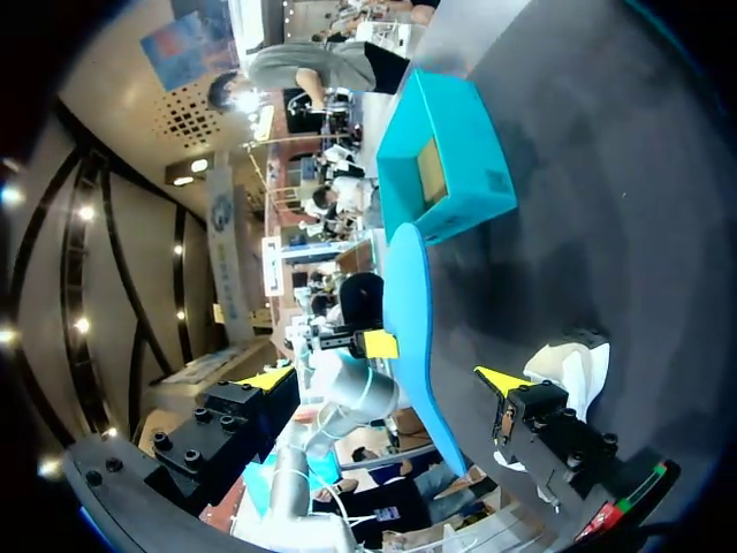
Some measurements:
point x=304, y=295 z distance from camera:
263 centimetres
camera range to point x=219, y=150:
452 centimetres
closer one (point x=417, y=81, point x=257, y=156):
point x=417, y=81
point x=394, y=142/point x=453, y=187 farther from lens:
point x=394, y=142
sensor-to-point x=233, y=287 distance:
590 centimetres
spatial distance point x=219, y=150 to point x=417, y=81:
682 centimetres
